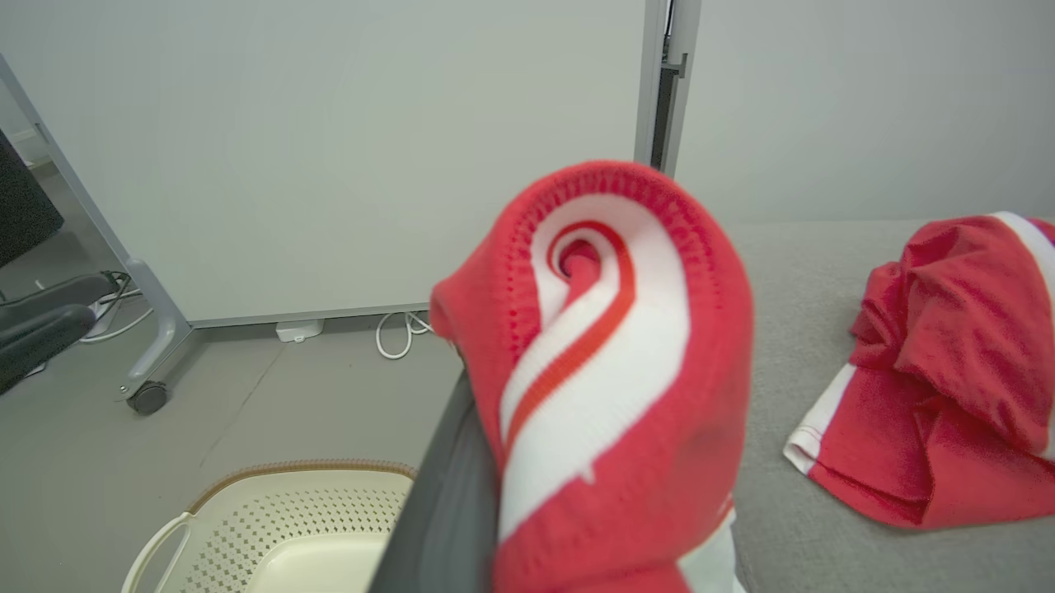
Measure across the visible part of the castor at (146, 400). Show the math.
Physical size ≈ 6.8 cm
Edge pixels: (135, 411), (164, 384)
Apparent size = √((164 - 135)² + (411 - 384)²) = 40 px
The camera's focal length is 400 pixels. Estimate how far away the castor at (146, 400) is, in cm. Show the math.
Distance = focal length · physical size / apparent size = 400 · 6.8 / 40 = 68.0 cm
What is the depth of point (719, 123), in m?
0.629
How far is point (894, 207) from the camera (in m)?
0.712
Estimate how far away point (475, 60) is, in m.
0.572
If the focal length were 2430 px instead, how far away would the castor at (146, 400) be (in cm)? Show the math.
Distance = focal length · physical size / apparent size = 2430 · 6.8 / 40 = 413.1 cm
